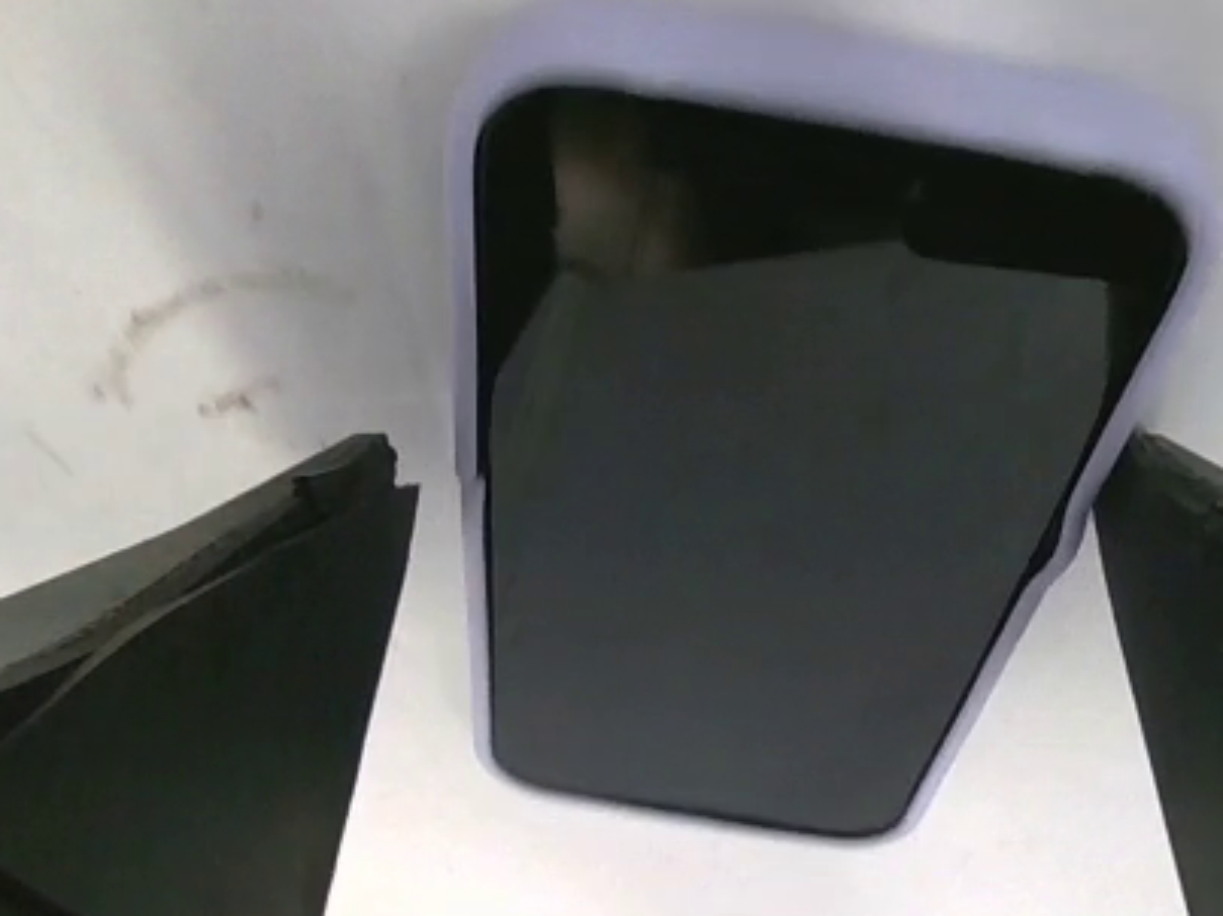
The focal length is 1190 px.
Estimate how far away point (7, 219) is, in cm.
14.0
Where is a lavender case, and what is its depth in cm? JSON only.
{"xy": [650, 50], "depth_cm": 11.2}
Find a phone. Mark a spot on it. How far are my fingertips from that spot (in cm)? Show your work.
Where the fingertips would meet: at (764, 461), depth ≈ 14.9 cm
Phone: at (826, 298), depth ≈ 12.3 cm
Forward = object depth − fingertip depth = 12.3 − 14.9 = -2.6 cm
Right of the fingertips ≈ 0.6 cm
Down from the fingertips ≈ -2.0 cm
Distance = √(forward² + right² + down²) = √((-2.6)² + 0.6² + (-2.0)²) = 3.3 cm
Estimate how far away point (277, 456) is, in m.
0.17
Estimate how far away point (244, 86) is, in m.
0.12
